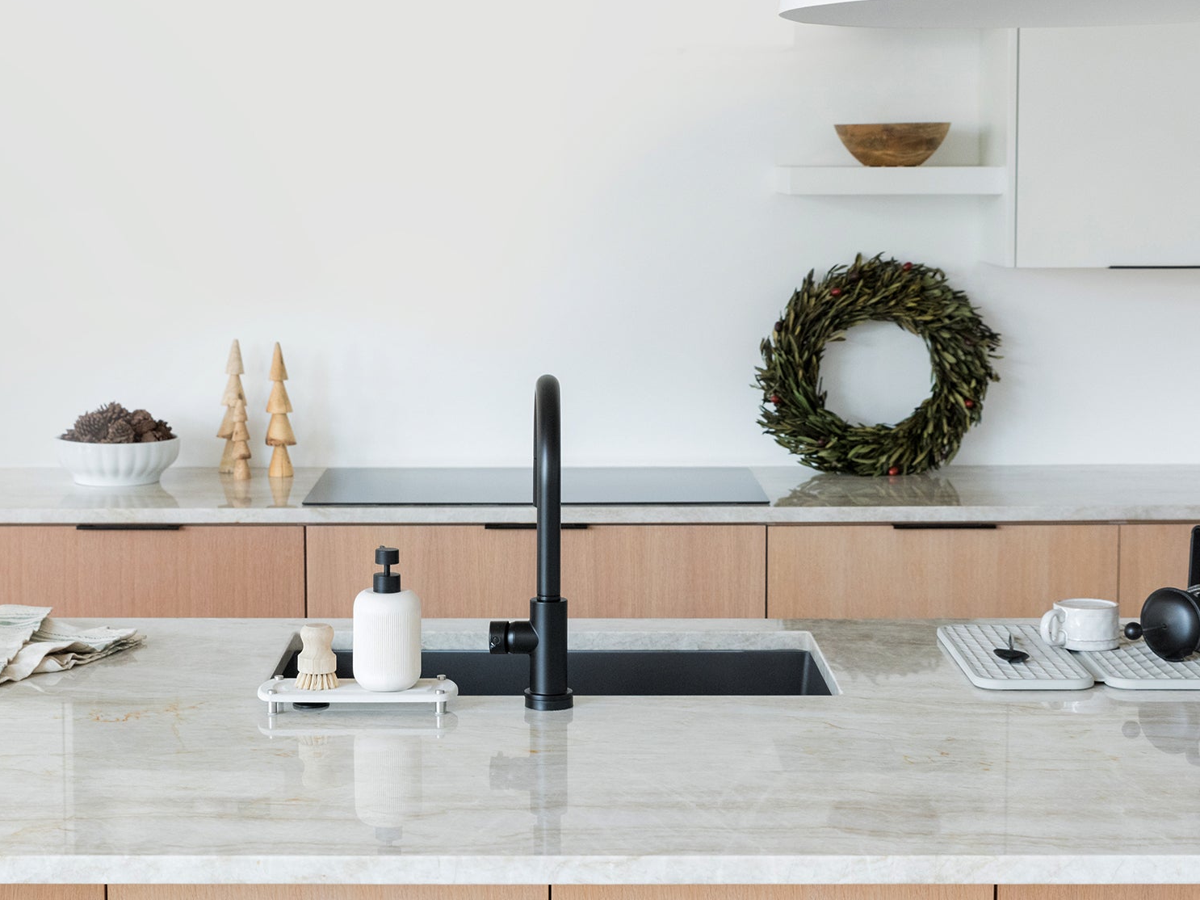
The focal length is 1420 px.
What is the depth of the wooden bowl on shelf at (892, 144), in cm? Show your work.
Opposite edges: (834, 128), (950, 125)
Physical size parallel to the image plane ~ 28.8 cm
Apparent size = sqrt((950 - 834)**2 + (128 - 125)**2) = 116 px
Depth = focal length * physical size / apparent size = 1420 * 28.8 / 116 = 352.6 cm
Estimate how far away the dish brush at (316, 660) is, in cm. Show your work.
Opposite edges: (316, 623), (316, 690)
Physical size parallel to the image plane ~ 8.3 cm
Apparent size = 690 - 623 = 67 px
Depth = focal length * physical size / apparent size = 1420 * 8.3 / 67 = 175.9 cm
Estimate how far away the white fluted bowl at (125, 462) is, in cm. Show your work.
Opposite edges: (59, 458), (176, 457)
Physical size parallel to the image plane ~ 28.3 cm
Apparent size = sqrt((176 - 59)**2 + (458 - 457)**2) = 117 px
Depth = focal length * physical size / apparent size = 1420 * 28.3 / 117 = 343.5 cm
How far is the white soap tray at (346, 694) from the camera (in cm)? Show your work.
Opposite edges: (257, 694), (458, 694)
Physical size parallel to the image plane ~ 24.5 cm
Apparent size = 458 - 257 = 201 px
Depth = focal length * physical size / apparent size = 1420 * 24.5 / 201 = 173.1 cm
